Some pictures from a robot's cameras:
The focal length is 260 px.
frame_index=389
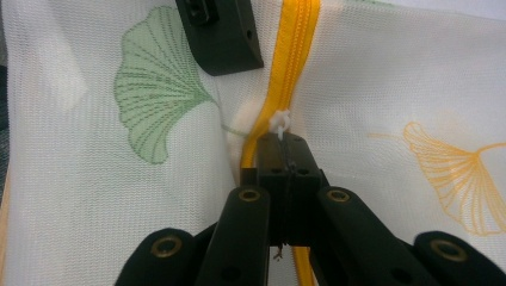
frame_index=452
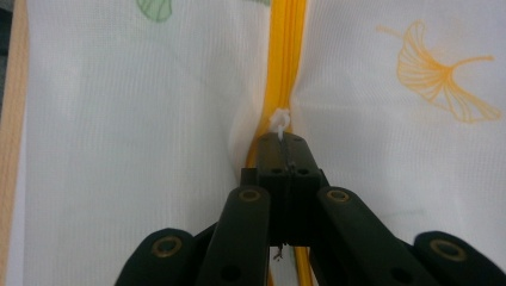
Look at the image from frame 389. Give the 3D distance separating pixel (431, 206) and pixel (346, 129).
About 0.056 m
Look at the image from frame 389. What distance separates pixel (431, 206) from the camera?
About 0.120 m
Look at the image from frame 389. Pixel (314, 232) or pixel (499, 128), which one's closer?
Pixel (314, 232)
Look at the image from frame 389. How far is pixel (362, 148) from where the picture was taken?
About 0.111 m
